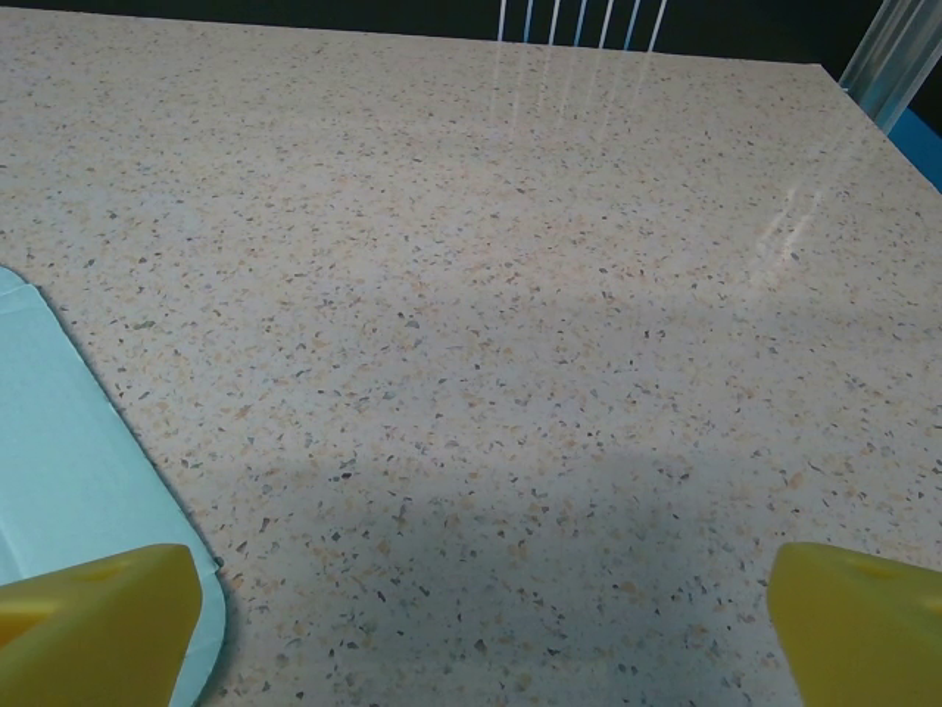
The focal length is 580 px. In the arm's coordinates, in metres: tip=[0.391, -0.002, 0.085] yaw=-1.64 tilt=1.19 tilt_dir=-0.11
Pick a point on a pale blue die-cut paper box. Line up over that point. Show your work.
Pale blue die-cut paper box: at (83, 497)
Where the gripper would land: (455, 684)
Error right in the image ≈ -0.114 m
Error up in the image ≈ 0.048 m
Image right, in the arm's axes = (cos(yaw), sin(yaw)) = (cos(-1.64), sin(-1.64)) = (-0.069, -0.998)
Image up, in the arm's axes = (-sin(yaw), cos(yaw)) = (0.998, -0.069)
Move = error right * image right + error up * image up = -0.114 * (-0.069, -0.998) + 0.048 * (0.998, -0.069) = (0.056, 0.110) m
New position = tip + move = (0.391, -0.002) + (0.056, 0.110) = (0.447, 0.108) m
Length of the move = sqrt(0.056^2 + 0.110^2) = 0.123 m
Lined up to begin with (within 0.02 m)? 0.123 >= 0.02, so no
